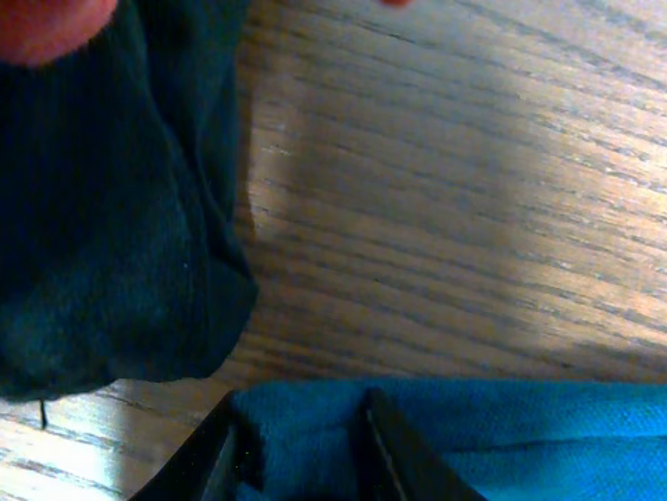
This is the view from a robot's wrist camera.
The clothes at [516, 440] appears at a camera distance of 3.9 inches.
Looking at pixel [141, 313] and pixel [435, 363], what sits nearer the lens is pixel [141, 313].
From the lens, pixel [564, 142] is about 4.4 inches away.
